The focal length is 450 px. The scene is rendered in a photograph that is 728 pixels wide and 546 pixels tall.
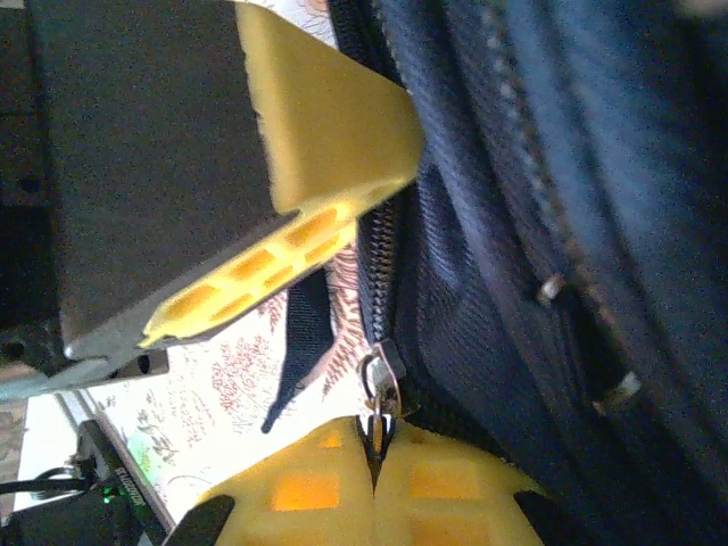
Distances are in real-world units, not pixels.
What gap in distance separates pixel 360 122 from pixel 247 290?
0.036m

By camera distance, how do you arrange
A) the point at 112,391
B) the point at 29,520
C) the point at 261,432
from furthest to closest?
1. the point at 112,391
2. the point at 29,520
3. the point at 261,432

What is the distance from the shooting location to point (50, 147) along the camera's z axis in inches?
2.50

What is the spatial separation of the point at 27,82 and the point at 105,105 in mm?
14

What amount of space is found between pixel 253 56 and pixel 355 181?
0.92 inches

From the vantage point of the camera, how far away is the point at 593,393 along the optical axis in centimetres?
7.0

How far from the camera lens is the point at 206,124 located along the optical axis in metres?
0.063

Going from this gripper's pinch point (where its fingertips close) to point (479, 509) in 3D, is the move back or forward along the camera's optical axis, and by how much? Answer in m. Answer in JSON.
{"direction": "back", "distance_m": 0.034}

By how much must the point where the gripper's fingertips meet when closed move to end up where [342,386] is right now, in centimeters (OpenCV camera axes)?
(-1.1, 1.2, 9.2)

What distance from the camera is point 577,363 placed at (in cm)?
6.9

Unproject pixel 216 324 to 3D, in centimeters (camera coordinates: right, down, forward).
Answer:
(-3.3, 1.1, 9.7)

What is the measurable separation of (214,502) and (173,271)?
0.106 feet

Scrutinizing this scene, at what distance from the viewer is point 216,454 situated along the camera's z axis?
24.8 cm

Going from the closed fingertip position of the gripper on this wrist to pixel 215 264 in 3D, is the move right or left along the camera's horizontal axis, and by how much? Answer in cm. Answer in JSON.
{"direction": "left", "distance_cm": 2.2}

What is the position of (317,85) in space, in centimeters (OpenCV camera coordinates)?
(-0.8, -2.9, 7.0)

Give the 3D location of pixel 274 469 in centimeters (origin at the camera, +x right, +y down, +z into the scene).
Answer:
(-1.5, 3.1, 7.1)

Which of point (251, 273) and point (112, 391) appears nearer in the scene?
point (251, 273)

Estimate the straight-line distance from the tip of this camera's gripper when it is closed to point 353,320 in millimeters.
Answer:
90

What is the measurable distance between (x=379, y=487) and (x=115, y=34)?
0.078m

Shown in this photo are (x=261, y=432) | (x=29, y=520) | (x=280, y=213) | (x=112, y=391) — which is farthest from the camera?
(x=112, y=391)

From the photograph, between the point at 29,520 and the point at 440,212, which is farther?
the point at 29,520

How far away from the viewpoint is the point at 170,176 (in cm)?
6.2

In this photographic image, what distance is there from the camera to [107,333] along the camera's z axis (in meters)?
0.064

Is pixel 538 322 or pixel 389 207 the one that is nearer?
pixel 538 322

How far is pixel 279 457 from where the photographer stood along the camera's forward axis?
7.4cm

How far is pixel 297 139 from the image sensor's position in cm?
6.4
